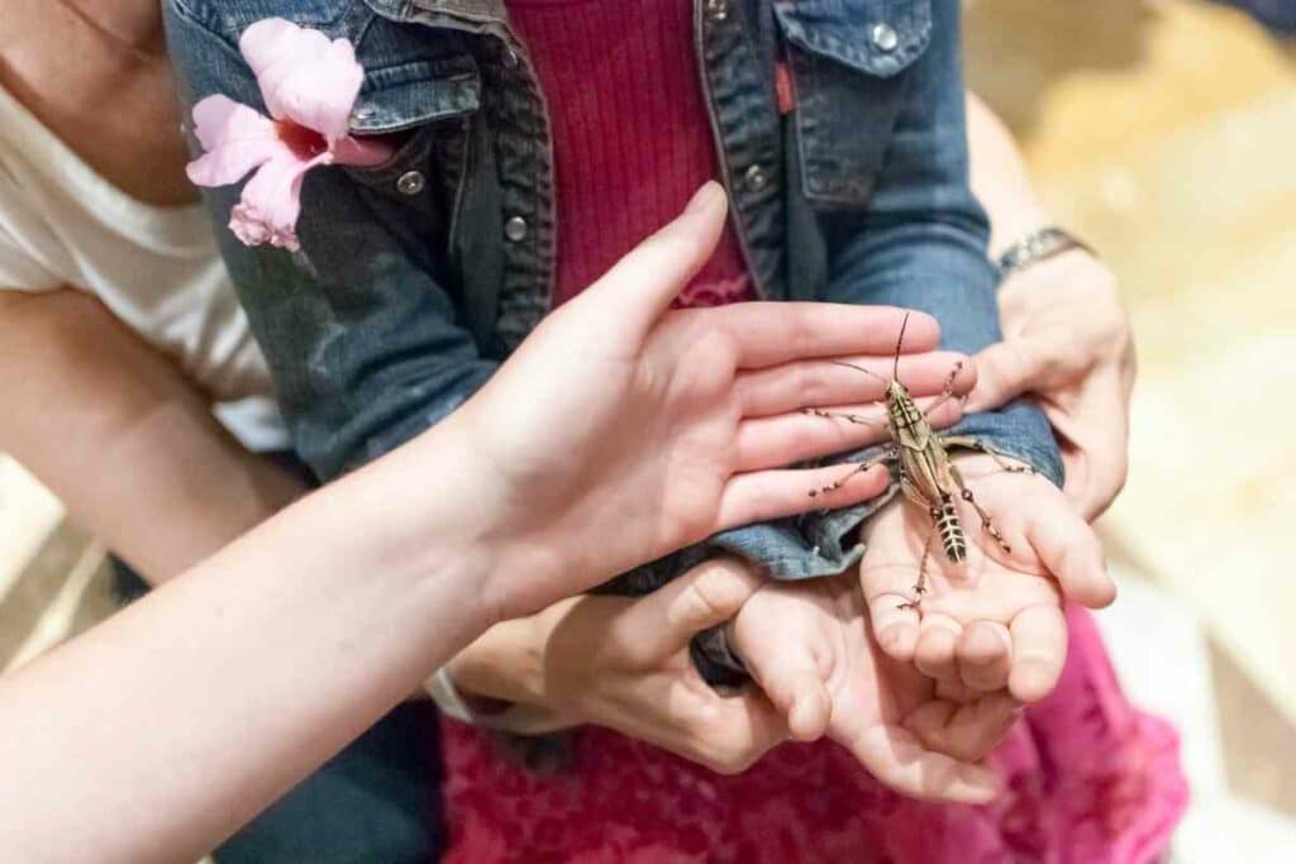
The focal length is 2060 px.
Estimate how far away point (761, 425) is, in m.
0.735
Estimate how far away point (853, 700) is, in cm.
71.1
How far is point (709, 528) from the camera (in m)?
0.721
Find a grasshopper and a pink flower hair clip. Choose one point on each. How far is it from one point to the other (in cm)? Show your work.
Grasshopper: pixel (924, 466), depth: about 70.9 cm
Pink flower hair clip: pixel (289, 127), depth: about 68.3 cm
Offset in the image plane: about 24.1 cm
Depth offset = 70.9 - 68.3 = 2.6 cm
Straight-line distance = sqrt(offset in the image plane^2 + depth offset^2) = sqrt(24.1^2 + 2.6^2) = 24.2 cm
